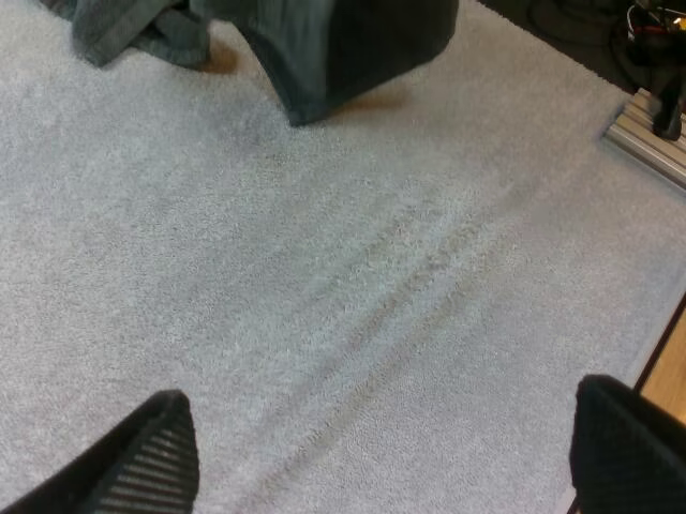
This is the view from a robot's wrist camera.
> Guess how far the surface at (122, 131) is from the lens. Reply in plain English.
Looking through the camera, the surface at (122, 131) is about 0.480 metres away.
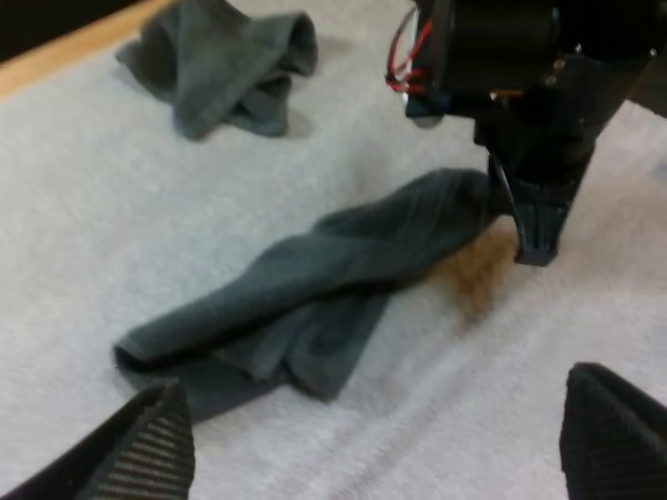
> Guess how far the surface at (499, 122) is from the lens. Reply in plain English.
Looking through the camera, the surface at (499, 122) is about 0.355 metres away.
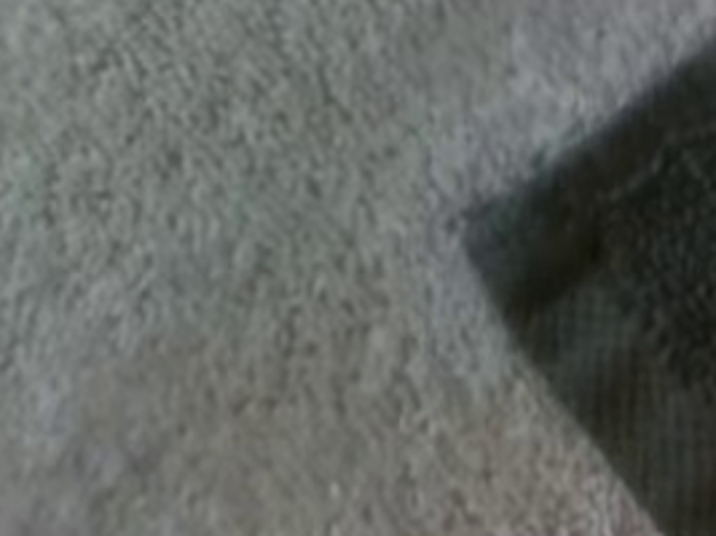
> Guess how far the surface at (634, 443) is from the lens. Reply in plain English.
Looking through the camera, the surface at (634, 443) is about 0.204 metres away.
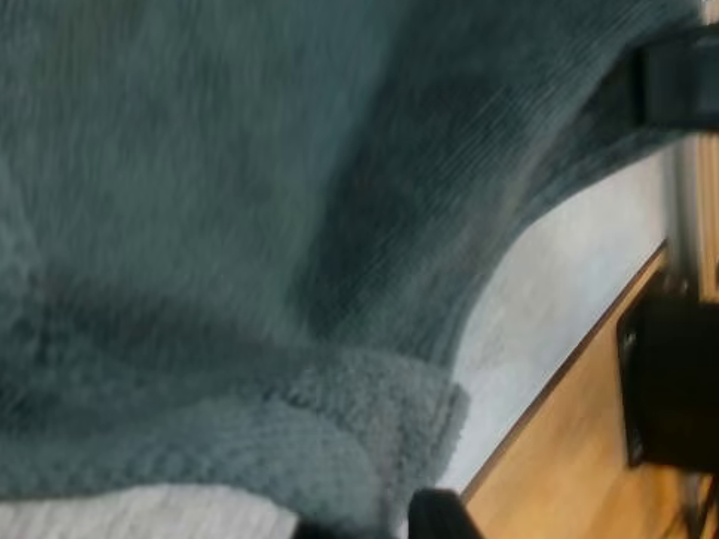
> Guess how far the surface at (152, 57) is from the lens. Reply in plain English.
Looking through the camera, the surface at (152, 57) is about 0.176 metres away.
